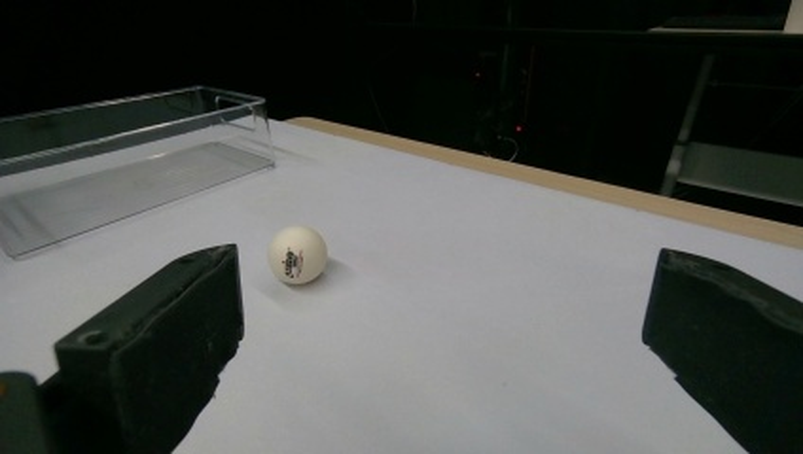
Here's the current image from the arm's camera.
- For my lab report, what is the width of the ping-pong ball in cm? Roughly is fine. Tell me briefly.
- I'd estimate 4 centimetres.
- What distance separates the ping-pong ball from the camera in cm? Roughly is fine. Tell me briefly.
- About 27 centimetres.
